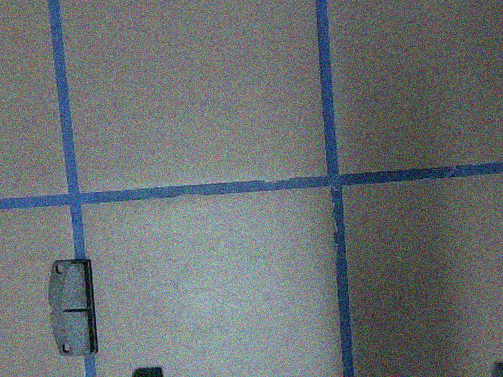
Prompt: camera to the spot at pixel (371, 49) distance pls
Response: 0.47 meters

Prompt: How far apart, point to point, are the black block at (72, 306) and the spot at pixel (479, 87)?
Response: 0.42 meters

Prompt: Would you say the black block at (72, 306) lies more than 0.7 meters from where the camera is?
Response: no

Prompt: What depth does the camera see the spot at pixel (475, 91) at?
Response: 0.46 meters

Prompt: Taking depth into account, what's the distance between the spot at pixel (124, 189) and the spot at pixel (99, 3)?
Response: 0.17 meters

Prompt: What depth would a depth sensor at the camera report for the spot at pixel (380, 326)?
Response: 0.49 meters

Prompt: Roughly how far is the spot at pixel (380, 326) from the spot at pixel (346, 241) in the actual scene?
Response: 0.08 meters

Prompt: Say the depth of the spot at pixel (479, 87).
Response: 0.46 meters

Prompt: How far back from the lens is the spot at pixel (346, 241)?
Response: 0.48 meters

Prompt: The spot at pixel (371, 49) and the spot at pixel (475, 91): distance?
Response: 0.10 meters

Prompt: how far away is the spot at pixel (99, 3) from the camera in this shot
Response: 0.49 meters

